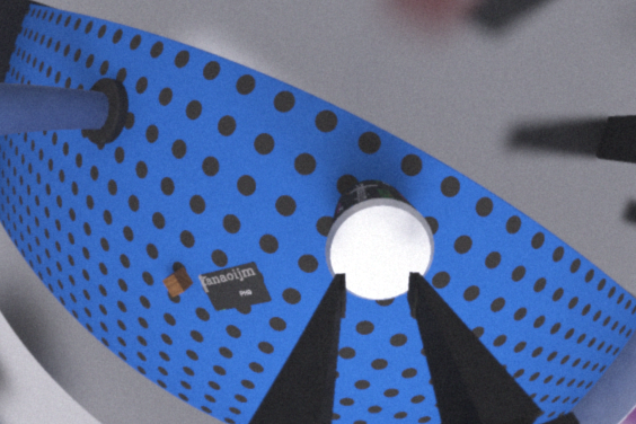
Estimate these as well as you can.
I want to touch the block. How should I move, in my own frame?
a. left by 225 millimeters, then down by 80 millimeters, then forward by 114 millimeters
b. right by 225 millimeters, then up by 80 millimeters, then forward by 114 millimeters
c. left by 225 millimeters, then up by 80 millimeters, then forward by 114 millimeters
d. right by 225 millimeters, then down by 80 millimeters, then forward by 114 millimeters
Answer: a. left by 225 millimeters, then down by 80 millimeters, then forward by 114 millimeters
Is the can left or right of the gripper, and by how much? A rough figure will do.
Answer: right by 2 millimeters
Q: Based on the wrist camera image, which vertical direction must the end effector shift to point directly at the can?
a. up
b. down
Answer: a. up
